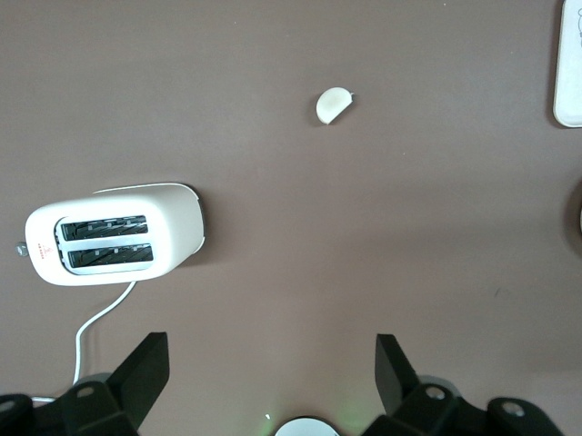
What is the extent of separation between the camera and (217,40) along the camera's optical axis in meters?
0.594

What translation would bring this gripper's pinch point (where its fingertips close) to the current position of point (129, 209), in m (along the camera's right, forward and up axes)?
(-0.224, 0.337, 0.080)

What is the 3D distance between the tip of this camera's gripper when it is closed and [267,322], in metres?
0.547

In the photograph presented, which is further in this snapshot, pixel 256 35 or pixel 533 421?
pixel 256 35

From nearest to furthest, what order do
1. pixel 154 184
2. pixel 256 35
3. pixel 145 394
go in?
pixel 145 394 → pixel 256 35 → pixel 154 184

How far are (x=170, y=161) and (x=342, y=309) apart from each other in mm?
425

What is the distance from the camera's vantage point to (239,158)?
0.632 m

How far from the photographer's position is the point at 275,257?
665 millimetres

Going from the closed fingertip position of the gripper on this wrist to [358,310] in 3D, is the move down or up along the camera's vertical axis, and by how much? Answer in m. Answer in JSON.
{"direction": "down", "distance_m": 0.108}

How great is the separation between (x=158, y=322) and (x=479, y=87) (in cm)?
73.3

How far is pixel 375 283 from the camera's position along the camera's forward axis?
66.7 cm

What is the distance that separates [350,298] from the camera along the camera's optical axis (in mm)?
675

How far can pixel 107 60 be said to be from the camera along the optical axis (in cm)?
60.8

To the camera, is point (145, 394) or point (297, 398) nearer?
point (145, 394)

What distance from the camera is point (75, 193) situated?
65.9 cm

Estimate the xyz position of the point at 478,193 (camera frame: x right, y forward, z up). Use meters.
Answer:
(0.330, 0.625, 0.050)

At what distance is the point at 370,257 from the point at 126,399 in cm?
57.7

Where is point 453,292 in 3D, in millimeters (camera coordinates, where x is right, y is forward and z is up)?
(301, 663, -134)

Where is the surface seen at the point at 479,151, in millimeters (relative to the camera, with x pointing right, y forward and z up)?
(324, 611, 123)

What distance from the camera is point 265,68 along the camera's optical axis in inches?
23.61

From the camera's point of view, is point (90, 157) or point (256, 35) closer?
point (256, 35)

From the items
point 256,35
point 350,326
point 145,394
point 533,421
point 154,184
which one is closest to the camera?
point 533,421

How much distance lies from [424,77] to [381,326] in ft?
1.507

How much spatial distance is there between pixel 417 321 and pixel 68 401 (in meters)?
0.667

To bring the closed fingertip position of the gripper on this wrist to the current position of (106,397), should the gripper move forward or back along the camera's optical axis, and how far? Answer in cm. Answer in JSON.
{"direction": "back", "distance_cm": 6.2}

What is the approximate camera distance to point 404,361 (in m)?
0.125

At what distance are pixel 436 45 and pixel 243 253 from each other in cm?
49.3
